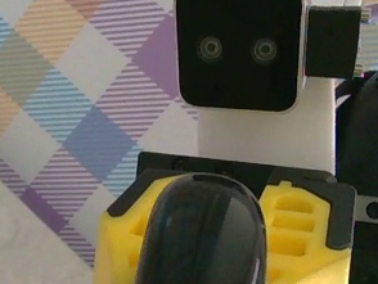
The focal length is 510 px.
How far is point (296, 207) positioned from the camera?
0.142 metres

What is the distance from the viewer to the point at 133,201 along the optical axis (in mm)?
138

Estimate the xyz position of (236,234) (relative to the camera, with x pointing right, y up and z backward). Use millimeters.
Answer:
(7, -14, -75)

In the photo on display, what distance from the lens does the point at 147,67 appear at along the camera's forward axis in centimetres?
76.0

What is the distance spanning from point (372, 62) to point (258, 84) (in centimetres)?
58.0

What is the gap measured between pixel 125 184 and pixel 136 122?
0.099 meters

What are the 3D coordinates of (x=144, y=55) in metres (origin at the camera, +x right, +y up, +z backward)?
(-0.066, 0.127, -0.759)

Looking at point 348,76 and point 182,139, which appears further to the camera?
point 182,139

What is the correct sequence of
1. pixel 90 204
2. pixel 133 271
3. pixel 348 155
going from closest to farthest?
pixel 133 271 < pixel 348 155 < pixel 90 204

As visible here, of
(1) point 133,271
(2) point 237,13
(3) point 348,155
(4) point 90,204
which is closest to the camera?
(1) point 133,271

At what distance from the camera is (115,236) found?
0.392ft

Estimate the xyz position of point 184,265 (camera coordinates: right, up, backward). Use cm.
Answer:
(-0.1, -1.8, -7.1)

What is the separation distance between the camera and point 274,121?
7.27 inches

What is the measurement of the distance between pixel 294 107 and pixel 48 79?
68.1 centimetres

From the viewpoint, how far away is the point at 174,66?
0.752m

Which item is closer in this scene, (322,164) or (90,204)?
(322,164)

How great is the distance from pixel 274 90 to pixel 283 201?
0.042 meters

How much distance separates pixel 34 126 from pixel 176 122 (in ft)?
0.767

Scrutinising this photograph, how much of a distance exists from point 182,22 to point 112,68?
61.9cm

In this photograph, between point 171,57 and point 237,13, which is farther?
point 171,57

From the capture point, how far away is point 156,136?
76.9cm

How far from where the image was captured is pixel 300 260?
0.111 metres

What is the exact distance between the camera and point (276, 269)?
10.8 cm
